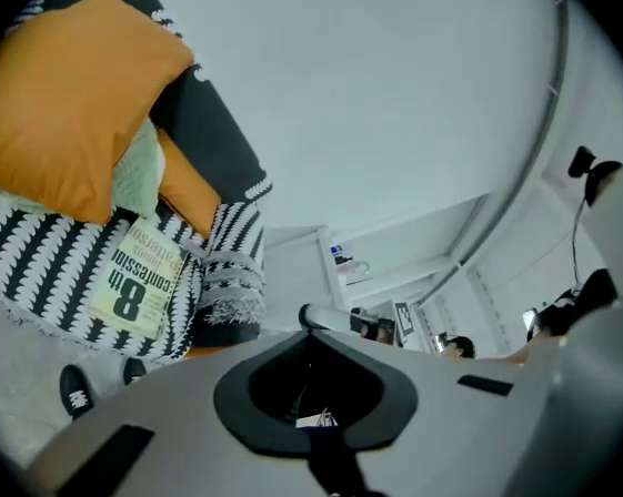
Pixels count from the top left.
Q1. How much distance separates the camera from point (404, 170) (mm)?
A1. Maybe 780 mm.

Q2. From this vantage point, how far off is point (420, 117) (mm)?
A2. That's 551 mm.

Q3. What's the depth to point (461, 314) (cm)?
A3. 239.8 cm, roughly.

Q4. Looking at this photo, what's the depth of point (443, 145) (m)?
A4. That's 0.667 m.

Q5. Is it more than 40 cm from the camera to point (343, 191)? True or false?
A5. true

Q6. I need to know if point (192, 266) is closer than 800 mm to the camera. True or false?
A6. true

